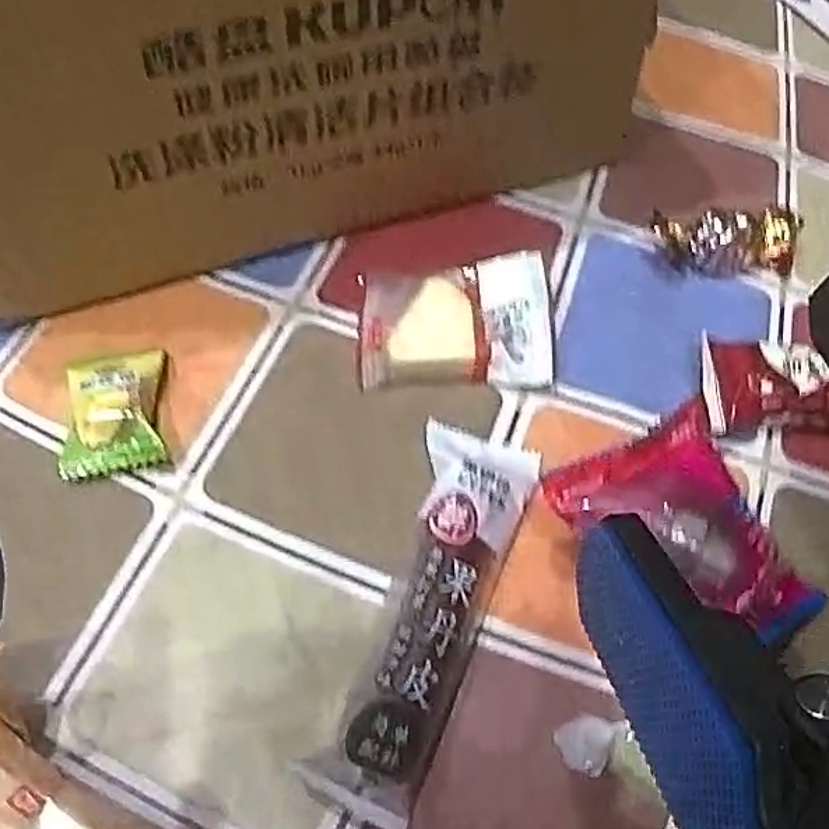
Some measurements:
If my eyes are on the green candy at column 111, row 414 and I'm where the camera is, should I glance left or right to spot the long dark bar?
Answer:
right
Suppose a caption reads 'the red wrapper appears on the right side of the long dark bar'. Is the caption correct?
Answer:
yes
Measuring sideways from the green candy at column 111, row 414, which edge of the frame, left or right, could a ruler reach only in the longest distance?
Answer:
right
